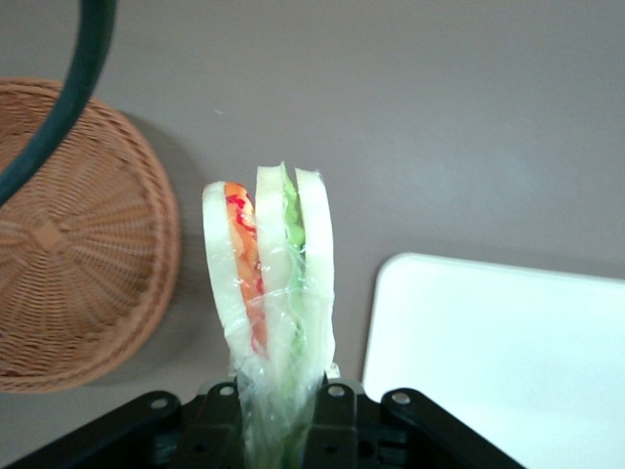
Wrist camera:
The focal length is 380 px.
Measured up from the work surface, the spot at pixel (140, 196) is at 1.6 centimetres.
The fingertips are 24.0 centimetres off the work surface.
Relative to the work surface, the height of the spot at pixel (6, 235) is 1.9 centimetres.
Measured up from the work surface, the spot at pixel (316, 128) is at 0.0 centimetres.
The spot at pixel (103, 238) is 1.8 centimetres above the work surface.
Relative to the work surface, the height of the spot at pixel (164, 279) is 5.5 centimetres.
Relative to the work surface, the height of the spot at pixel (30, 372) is 4.8 centimetres.
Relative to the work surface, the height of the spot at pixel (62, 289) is 1.7 centimetres.
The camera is 40.1 centimetres above the work surface.
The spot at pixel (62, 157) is 1.7 centimetres above the work surface.
